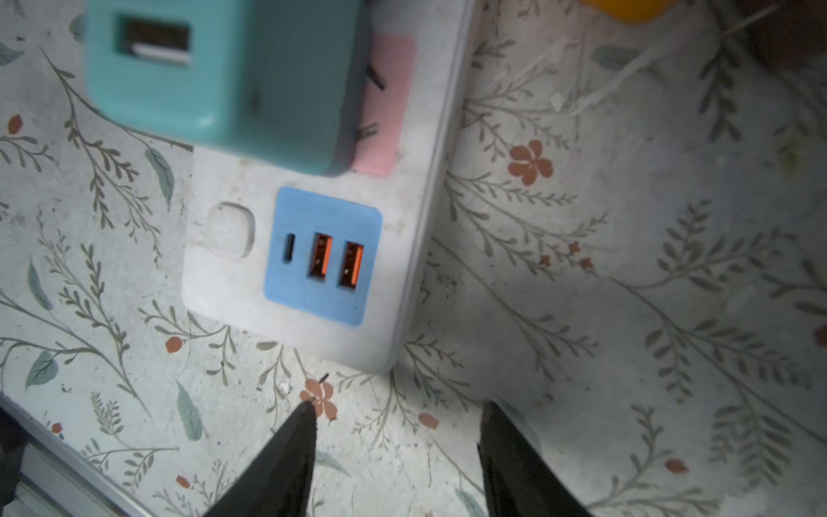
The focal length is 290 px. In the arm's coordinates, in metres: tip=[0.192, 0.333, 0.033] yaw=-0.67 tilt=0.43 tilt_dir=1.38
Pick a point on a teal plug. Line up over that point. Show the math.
Teal plug: pixel (237, 76)
Going straight down, the gripper lands at: (414, 382)
Gap right in the image ≈ -0.018 m
Gap up in the image ≈ 0.080 m
Image right, in the arm's axes = (cos(yaw), sin(yaw)) = (cos(-0.67), sin(-0.67)) = (0.784, -0.621)
Image up, in the arm's axes = (-sin(yaw), cos(yaw)) = (0.621, 0.784)
Move = gap right × image right + gap up × image up = -0.018 × (0.784, -0.621) + 0.080 × (0.621, 0.784) = (0.036, 0.074) m
New position = tip + move = (0.192, 0.333) + (0.036, 0.074) = (0.228, 0.407) m
Distance to move = √(0.036² + 0.074²) = 0.082 m
Lined up before the move (within 0.02 m)? 0.082 ≥ 0.02, so no
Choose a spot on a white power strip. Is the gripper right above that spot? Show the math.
White power strip: pixel (237, 184)
Going straight down, the gripper lands at: (414, 382)
Gap right in the image ≈ -0.051 m
Gap up in the image ≈ 0.071 m
Image right, in the arm's axes = (cos(yaw), sin(yaw)) = (cos(-0.67), sin(-0.67)) = (0.784, -0.621)
Image up, in the arm's axes = (-sin(yaw), cos(yaw)) = (0.621, 0.784)
Move = gap right × image right + gap up × image up = -0.051 × (0.784, -0.621) + 0.071 × (0.621, 0.784) = (0.004, 0.087) m
New position = tip + move = (0.192, 0.333) + (0.004, 0.087) = (0.196, 0.420) m
Distance to move = √(0.004² + 0.087²) = 0.087 m
Lined up (within 0.02 m)? 0.087 ≥ 0.02, so no
